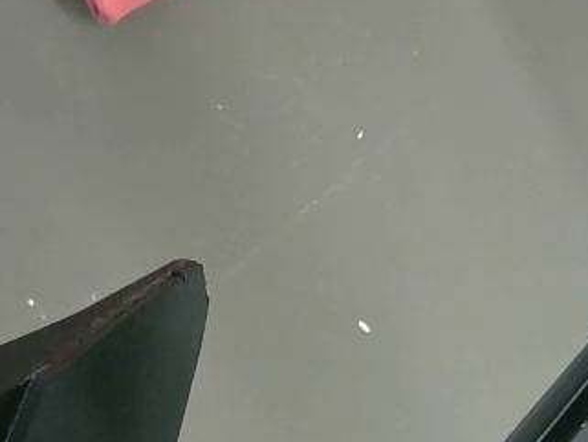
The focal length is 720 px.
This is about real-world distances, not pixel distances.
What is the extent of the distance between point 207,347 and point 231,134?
8.9 centimetres

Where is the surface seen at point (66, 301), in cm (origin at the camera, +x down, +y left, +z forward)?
(3.0, 8.3, 28.3)

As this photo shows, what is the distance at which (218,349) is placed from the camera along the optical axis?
31.2 cm

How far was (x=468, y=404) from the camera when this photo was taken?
37.7 centimetres

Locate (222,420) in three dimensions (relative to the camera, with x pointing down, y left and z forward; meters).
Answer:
(0.085, 0.029, 0.318)

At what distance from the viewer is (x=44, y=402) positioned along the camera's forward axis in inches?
3.61

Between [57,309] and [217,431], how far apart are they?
87mm

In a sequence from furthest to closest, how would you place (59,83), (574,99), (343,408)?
(574,99) → (343,408) → (59,83)

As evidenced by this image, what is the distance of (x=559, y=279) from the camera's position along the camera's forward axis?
15.47 inches

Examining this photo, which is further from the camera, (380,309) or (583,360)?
(583,360)

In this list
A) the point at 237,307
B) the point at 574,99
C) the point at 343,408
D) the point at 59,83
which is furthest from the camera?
the point at 574,99

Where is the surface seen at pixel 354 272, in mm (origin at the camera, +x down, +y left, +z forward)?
(24, -29, 335)

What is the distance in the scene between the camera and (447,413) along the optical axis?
37.2 cm

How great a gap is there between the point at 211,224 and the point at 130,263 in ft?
0.11

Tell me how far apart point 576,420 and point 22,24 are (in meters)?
0.36

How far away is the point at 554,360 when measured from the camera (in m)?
0.40

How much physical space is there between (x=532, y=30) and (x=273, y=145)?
0.516ft

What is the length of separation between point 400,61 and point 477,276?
120mm

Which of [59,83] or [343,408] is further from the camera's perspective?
[343,408]

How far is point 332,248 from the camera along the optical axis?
1.075 ft

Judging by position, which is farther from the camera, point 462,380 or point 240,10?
point 462,380

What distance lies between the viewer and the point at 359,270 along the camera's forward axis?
336 millimetres

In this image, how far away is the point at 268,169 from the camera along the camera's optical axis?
1.013 feet
